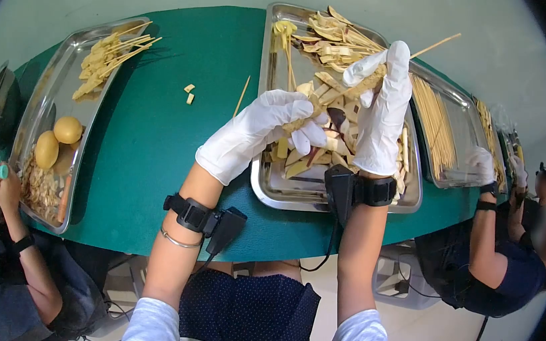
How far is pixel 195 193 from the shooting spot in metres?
0.239

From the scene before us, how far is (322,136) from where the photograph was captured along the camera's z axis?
232 millimetres

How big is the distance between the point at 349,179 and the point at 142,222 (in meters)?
0.312

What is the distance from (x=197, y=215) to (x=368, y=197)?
213 mm

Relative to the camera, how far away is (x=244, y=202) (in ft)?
1.029

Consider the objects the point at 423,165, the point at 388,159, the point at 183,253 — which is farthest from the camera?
the point at 423,165

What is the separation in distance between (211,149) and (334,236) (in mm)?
223

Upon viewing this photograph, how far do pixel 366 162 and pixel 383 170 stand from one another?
2.3cm

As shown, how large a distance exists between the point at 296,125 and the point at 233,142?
7.8 cm

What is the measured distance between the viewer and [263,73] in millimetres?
319

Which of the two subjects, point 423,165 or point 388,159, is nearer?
point 388,159

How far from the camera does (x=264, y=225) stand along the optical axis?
12.24 inches

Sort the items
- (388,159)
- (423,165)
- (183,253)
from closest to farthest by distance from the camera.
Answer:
(388,159), (183,253), (423,165)

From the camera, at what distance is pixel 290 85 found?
372 millimetres

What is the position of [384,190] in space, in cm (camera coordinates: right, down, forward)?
(13.6, 2.3, 22.3)

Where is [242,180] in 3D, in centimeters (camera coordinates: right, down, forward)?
(-4.9, 1.5, 32.5)

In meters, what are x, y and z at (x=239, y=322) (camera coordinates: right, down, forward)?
(-0.071, 0.342, 0.364)

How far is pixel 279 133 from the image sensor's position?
27.9 centimetres

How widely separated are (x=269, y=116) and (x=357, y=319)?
0.295 meters

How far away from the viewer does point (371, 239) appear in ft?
0.838

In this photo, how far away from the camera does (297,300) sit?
1.394 feet

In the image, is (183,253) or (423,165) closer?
(183,253)

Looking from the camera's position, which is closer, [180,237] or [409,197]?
[180,237]
